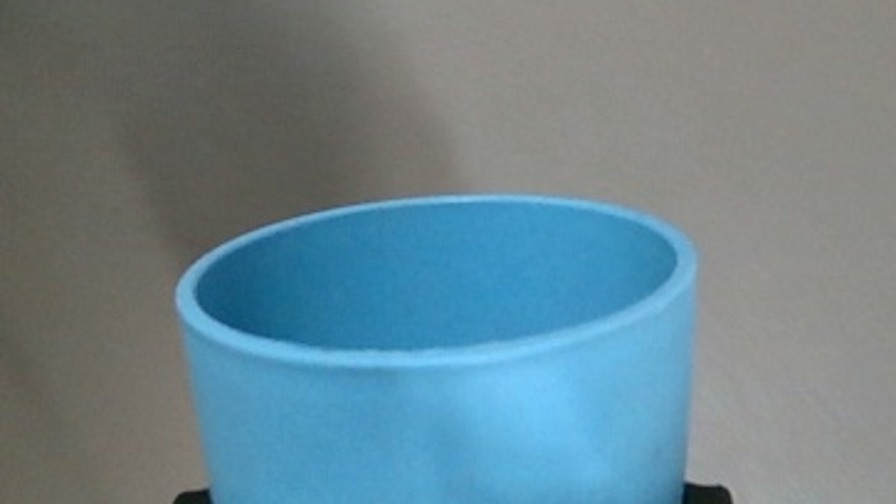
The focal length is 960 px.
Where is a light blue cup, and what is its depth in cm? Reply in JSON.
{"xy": [440, 384], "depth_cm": 10.9}
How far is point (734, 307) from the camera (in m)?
0.332
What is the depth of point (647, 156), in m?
0.332
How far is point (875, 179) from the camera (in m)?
0.337
